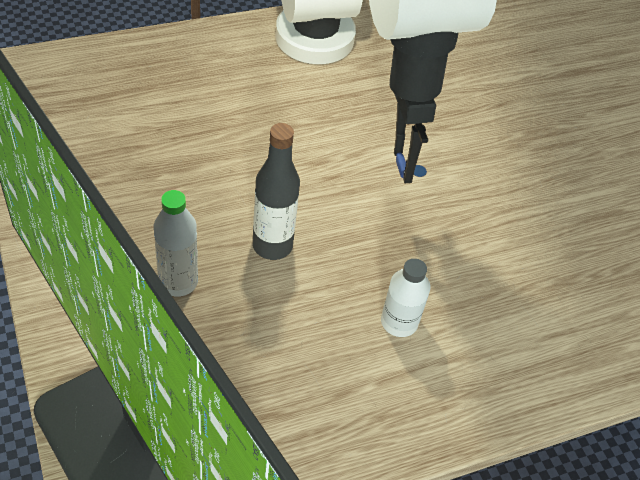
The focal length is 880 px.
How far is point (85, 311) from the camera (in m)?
0.94
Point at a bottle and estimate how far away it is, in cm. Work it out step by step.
Pixel: (276, 197)
Opposite edges: (255, 190), (298, 192)
Span in pixels = √((298 − 255)² + (192 − 190)²) = 43 px
Actual span ≈ 5.8 cm
Distance from the camera = focal length × actual span / span in pixels = 880 × 5.8 / 43 = 118.7 cm
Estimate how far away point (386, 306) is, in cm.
118.5
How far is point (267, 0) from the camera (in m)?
2.95
